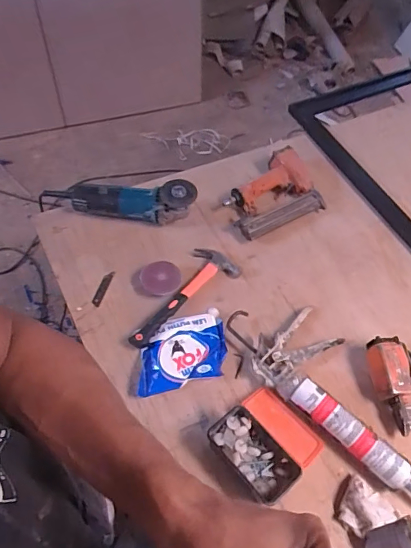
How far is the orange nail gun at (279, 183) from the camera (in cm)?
97.9
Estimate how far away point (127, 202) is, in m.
0.851
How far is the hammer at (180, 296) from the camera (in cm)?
84.4
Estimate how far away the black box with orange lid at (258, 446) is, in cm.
70.5
